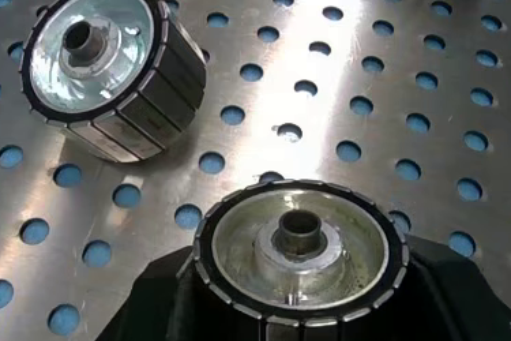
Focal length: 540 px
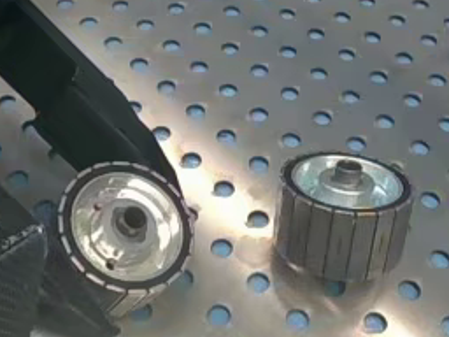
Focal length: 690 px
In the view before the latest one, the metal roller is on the left.
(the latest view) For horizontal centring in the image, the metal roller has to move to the left.
